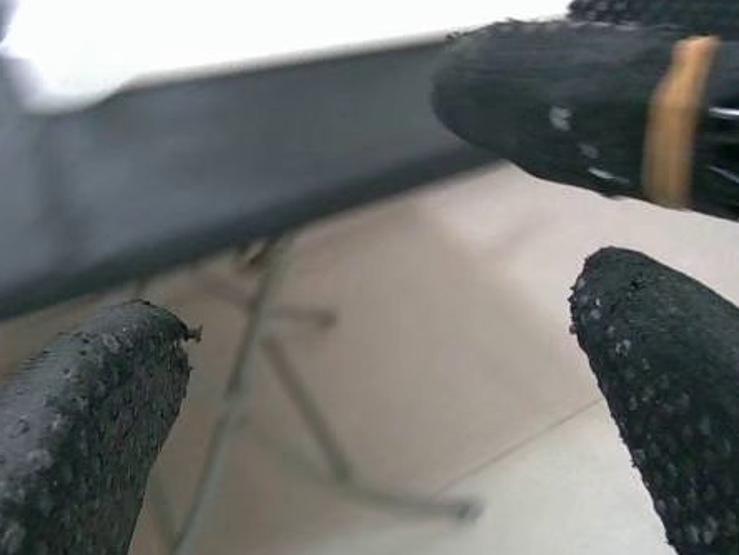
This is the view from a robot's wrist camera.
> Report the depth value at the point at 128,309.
around 89 mm
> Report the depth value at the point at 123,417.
around 78 mm
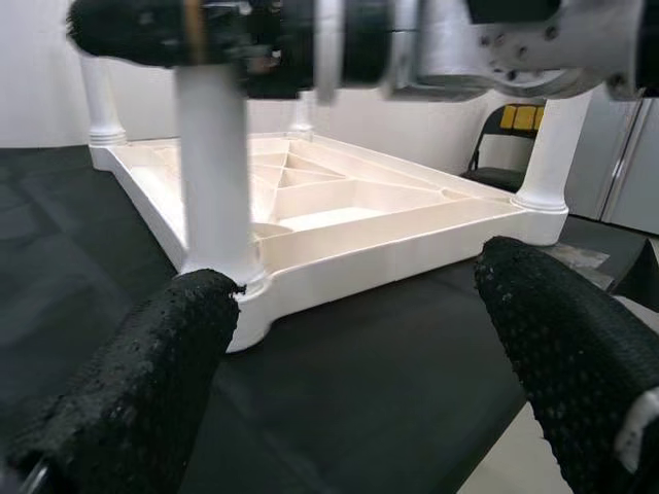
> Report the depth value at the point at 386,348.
around 231 mm
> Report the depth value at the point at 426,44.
around 174 mm
